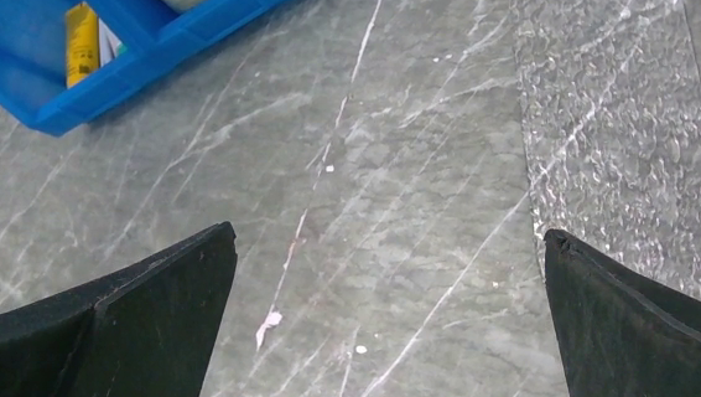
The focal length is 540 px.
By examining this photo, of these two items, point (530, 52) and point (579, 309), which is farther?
point (530, 52)

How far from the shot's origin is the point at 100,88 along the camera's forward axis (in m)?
0.522

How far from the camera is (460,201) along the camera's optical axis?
1.259 ft

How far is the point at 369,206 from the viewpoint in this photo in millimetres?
417

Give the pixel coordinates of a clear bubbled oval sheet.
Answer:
(621,111)

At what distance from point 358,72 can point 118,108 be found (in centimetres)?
27.8

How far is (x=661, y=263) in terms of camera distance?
31.4 centimetres

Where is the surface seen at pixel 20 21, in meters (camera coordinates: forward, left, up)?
(0.577, 0.337, 0.182)

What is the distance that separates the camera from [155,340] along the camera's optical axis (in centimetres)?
11.0

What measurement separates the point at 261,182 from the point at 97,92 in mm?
192

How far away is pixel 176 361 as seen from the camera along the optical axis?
12.0cm

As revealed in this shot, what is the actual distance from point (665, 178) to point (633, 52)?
0.091 meters

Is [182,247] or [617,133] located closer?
[182,247]

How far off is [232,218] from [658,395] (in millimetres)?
425

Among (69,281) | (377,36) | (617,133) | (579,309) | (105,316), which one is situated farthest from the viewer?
(69,281)

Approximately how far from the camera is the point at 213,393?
44.5 centimetres

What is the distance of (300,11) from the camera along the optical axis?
495mm

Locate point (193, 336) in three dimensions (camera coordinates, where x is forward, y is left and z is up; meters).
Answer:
(0.128, 0.035, -0.031)
